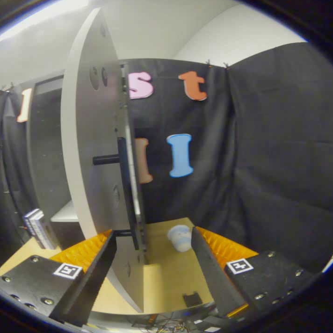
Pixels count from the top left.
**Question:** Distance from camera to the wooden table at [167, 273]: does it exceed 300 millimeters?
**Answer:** yes

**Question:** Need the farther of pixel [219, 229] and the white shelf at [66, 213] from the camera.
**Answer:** pixel [219, 229]

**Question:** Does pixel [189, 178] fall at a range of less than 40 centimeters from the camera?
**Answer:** no

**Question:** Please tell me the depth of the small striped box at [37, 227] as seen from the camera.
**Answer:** about 53.3 centimeters

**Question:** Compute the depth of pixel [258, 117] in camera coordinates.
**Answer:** about 78.7 centimeters

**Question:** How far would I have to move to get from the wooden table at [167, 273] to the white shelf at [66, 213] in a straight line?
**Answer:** about 51.4 centimeters

